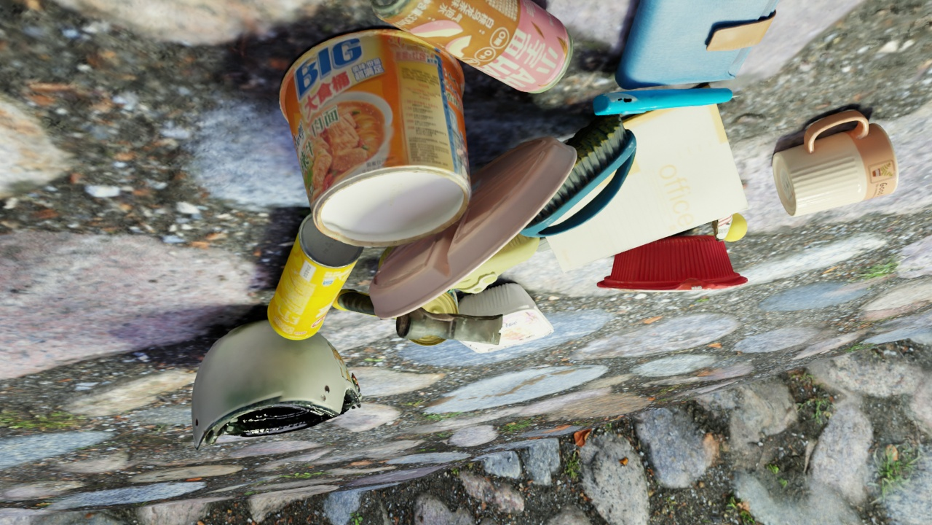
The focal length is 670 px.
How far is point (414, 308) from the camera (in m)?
1.01
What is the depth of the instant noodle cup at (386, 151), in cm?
52.3
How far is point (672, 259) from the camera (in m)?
0.85
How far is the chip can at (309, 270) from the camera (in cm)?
76.9
